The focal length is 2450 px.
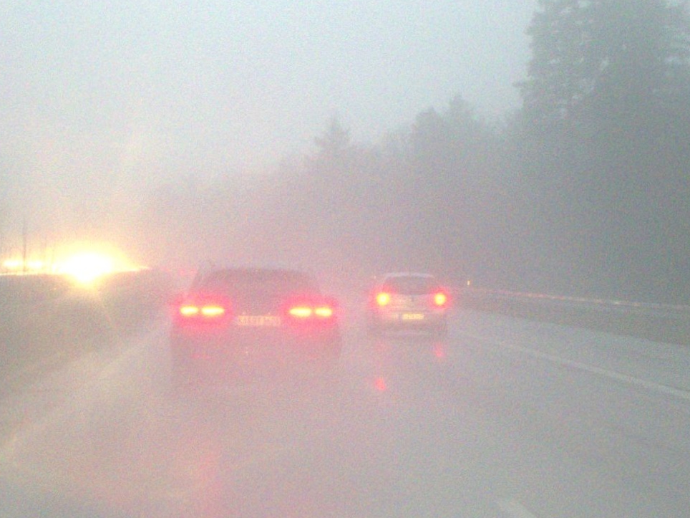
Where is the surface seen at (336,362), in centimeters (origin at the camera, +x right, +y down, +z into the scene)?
(-9, 106, 2526)

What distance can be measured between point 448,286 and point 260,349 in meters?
27.2

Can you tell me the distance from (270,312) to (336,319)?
0.68 metres

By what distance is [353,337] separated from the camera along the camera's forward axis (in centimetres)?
2530

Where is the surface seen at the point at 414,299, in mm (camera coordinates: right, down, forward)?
(1471, 871, 52300)

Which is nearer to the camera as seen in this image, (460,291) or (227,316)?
(227,316)

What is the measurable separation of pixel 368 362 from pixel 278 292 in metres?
1.21

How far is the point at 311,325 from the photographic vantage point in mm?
25348

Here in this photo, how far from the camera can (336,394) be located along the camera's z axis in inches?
995

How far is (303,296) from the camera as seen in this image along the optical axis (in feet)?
83.2

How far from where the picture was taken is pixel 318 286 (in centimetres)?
2537

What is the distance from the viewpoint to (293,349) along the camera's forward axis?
25.3 metres

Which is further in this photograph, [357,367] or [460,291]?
[460,291]

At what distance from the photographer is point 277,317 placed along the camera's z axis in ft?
83.0

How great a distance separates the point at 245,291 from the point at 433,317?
27.0 m

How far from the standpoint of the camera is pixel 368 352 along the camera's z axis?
2550cm

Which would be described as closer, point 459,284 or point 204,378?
point 204,378

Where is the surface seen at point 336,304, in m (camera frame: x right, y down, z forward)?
(-0.09, 0.46, 25.31)

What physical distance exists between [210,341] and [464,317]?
89.7ft

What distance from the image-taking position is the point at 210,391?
25.1 m

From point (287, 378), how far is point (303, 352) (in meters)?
0.31
